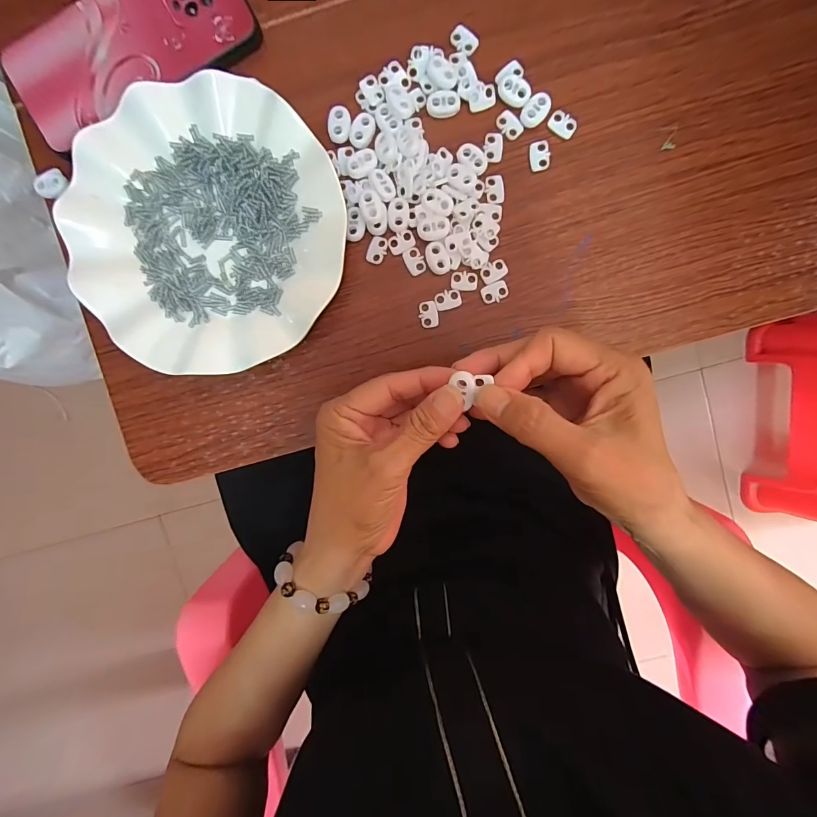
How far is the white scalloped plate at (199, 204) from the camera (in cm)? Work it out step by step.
Endpoints: (201, 71), (201, 376)
Real span ≈ 20.9 cm
Apparent span = 376 - 71 = 305 px
Focal length ≈ 380 px
Depth = focal length * real span / apparent span = 380 * 20.9 / 305 = 26.0 cm
